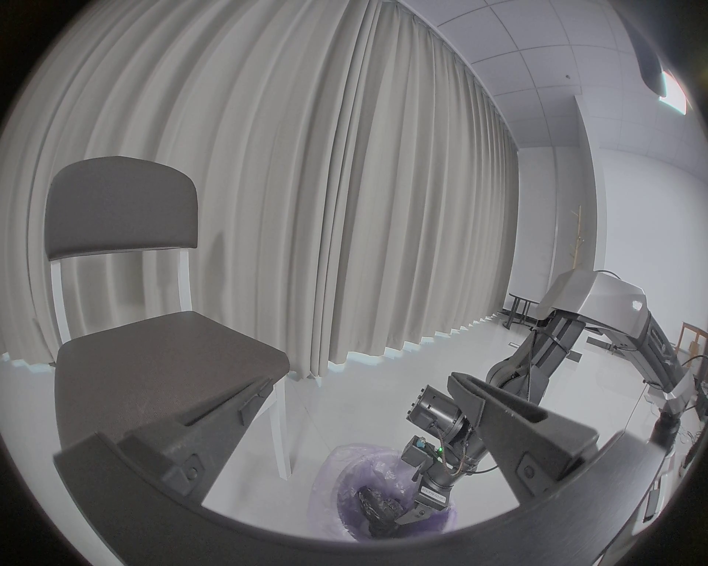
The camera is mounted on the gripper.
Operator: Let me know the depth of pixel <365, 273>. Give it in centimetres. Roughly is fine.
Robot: 99 cm
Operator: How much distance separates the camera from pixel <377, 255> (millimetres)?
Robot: 1005 mm
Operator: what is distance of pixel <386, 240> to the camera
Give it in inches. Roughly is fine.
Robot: 39 in
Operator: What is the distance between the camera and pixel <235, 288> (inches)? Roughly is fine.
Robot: 25 in
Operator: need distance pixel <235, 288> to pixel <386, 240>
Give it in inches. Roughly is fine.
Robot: 30 in
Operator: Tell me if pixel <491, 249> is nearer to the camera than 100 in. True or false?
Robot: true
